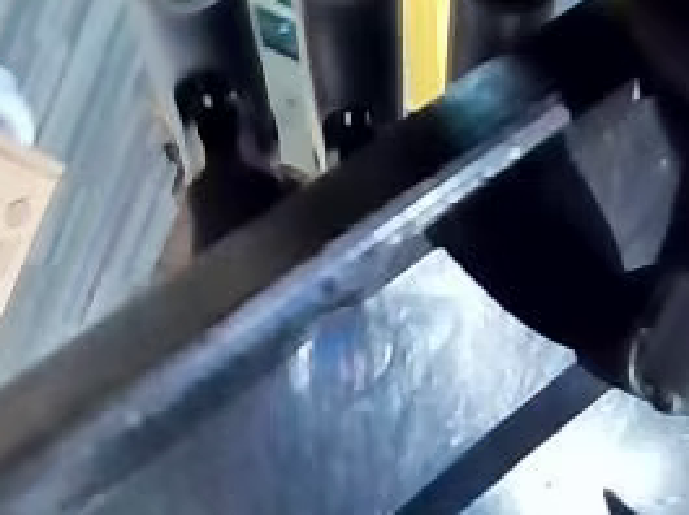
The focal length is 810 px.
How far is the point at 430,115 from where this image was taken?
0.083m

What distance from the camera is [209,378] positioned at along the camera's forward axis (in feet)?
0.260

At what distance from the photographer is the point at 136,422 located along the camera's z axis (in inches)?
3.07

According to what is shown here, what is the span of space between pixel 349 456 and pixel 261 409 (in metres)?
0.013

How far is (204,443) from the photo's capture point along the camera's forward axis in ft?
0.273

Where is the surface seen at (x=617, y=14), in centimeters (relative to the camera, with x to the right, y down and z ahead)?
(2.7, -2.4, 8.5)

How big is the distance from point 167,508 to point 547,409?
0.174ft

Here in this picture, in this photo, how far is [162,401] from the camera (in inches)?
3.07

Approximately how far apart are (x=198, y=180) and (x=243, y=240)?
21 mm

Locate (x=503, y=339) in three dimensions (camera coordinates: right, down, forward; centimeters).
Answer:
(2.0, 1.0, 9.9)

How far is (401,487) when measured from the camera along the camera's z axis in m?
0.099

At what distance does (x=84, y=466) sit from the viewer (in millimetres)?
79

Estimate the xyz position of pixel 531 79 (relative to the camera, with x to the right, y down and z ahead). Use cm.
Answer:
(1.8, -1.7, 8.2)

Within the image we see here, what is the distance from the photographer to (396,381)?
0.093 meters

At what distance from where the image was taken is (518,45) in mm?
86
